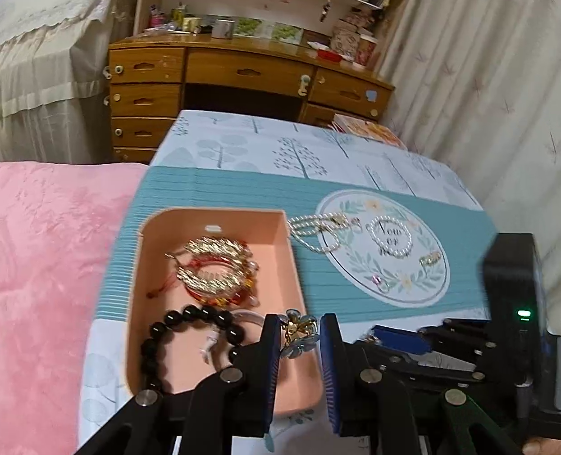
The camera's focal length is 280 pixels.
Operator: Distance to point (x=425, y=171) exceeds distance to the pink box located at (x=216, y=218) by how much, in cm?
Robot: 30.1 centimetres
Operator: Depth to point (x=217, y=335), please. (Unit: cm)
Robot: 19.2 centimetres
Operator: From where this photo was taken, how far away is point (x=212, y=92), in cm?
Robot: 99.9 centimetres
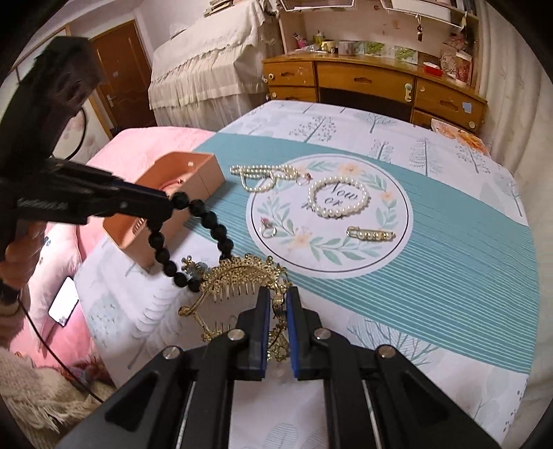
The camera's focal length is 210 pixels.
Operator: Distance to point (x=409, y=282) exceeds distance to the gold hair comb located at (x=238, y=276) by how much, in cm?
Robot: 3.3 centimetres
Operator: Depth to point (x=255, y=401), please. (Unit: cm)
Robot: 13.2 centimetres
Operator: From where this photo was taken, how far away is point (x=392, y=88), in cm?
Robot: 66.2 centimetres
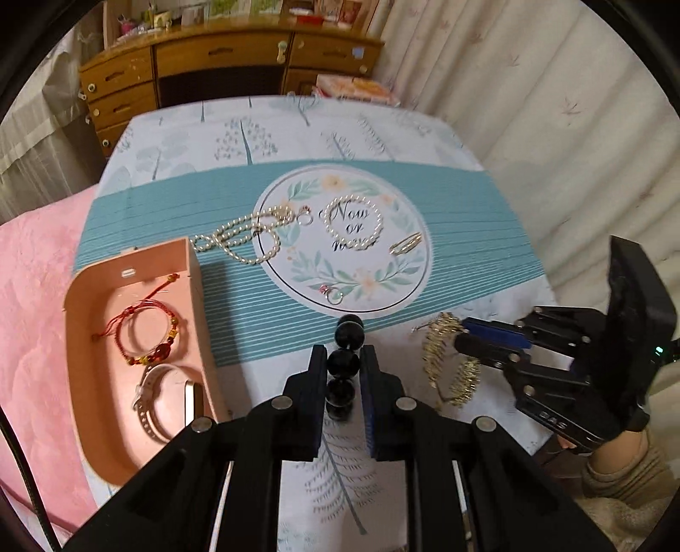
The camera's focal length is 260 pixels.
Operator: Distance to the patterned bedspread located at (x=298, y=140) exceeds distance to point (x=316, y=333) by how much, in cm?
Robot: 10.1 centimetres
Operator: Depth to the peach box located at (x=140, y=340), please. (Unit: cm)
Robot: 17.4 centimetres
Operator: From where this photo was taken, how far away is point (x=265, y=471), in cm?
Robot: 4.9 centimetres
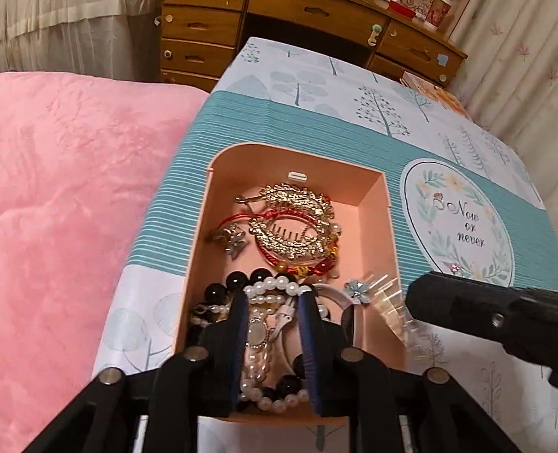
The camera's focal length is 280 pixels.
Operator: Depth to point (x=157, y=255), please. (Unit: cm)
Robot: 18.6 centimetres
Operator: From where this photo was taken, how far away is the small pale-blue flower ornament located at (x=356, y=293), in cm?
Robot: 19.1 centimetres
